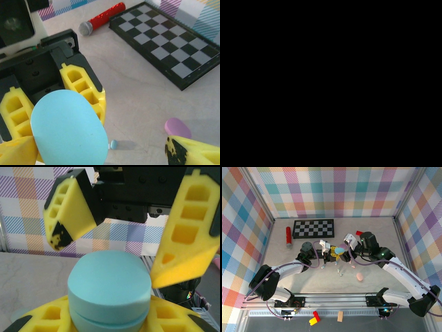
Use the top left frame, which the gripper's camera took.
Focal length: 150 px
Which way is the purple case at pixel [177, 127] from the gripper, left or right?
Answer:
right
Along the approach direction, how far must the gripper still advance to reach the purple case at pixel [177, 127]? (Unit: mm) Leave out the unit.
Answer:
198
